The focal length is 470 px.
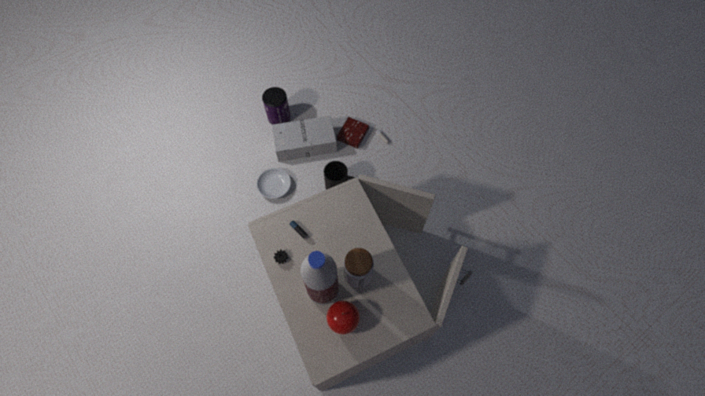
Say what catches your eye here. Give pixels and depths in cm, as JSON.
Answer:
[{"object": "can", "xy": [276, 105], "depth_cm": 138.5}, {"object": "bowl", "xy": [273, 183], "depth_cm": 139.3}, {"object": "box", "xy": [352, 132], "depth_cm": 144.3}, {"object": "mug", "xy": [335, 174], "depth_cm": 139.6}]

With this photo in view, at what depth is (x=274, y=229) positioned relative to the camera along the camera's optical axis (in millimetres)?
1082

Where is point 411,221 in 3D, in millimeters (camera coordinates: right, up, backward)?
(160, -63, -1267)

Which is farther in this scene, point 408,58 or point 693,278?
point 408,58

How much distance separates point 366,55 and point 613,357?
1158 mm

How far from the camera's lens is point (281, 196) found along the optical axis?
4.525ft

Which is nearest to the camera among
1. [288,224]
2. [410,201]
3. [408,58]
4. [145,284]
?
[288,224]

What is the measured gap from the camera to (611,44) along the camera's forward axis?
1.628 m

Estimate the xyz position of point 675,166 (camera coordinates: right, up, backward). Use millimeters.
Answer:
(978, 94, -1424)

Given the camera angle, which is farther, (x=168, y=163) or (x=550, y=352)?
(x=168, y=163)

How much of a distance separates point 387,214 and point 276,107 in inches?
18.15

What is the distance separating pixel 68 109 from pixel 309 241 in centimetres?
100.1

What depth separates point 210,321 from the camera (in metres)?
1.227

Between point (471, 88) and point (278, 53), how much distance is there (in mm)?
663

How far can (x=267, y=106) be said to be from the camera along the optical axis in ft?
4.561

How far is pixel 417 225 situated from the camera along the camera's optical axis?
1284 millimetres

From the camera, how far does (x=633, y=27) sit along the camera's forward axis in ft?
5.447

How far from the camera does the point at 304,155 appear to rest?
1426 millimetres
